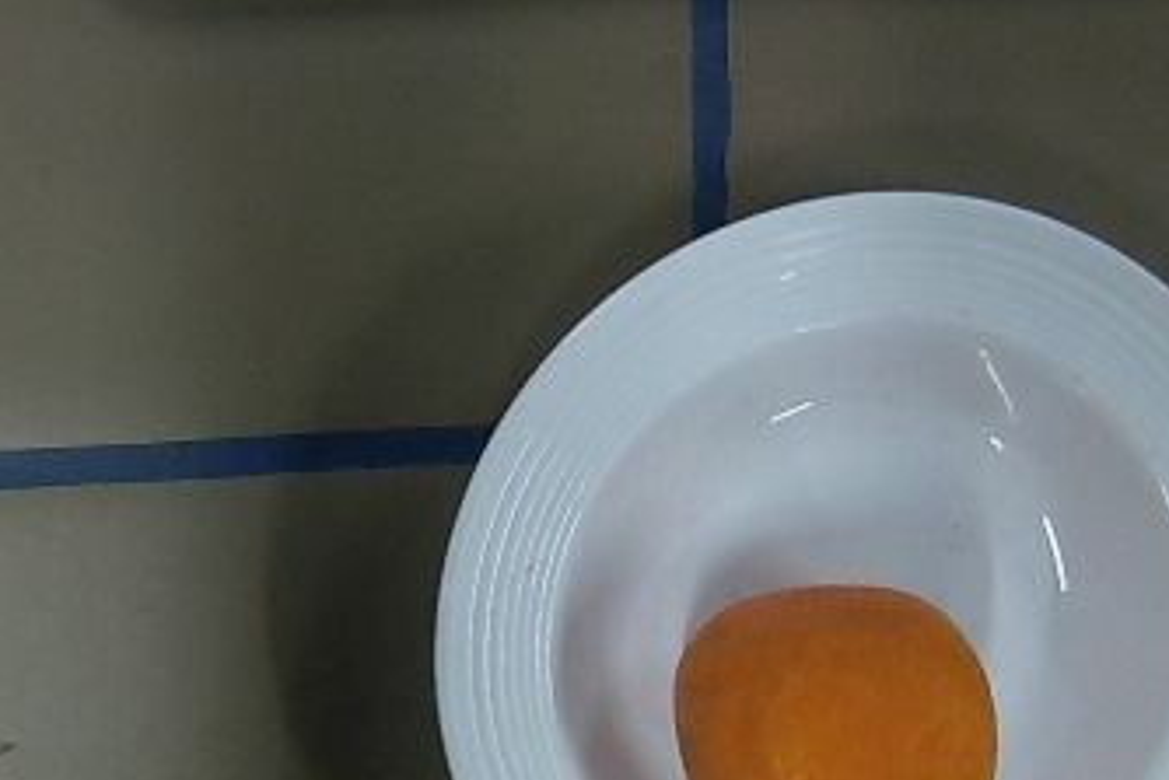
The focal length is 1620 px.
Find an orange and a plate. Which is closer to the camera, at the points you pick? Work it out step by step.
Orange: at (838, 722), depth ≈ 36.8 cm
Plate: at (932, 393), depth ≈ 41.0 cm
Compare the depths: 36.8 < 41.0
Answer: orange
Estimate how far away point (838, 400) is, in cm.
40.9
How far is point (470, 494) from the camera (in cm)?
38.7
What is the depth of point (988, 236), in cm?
38.9
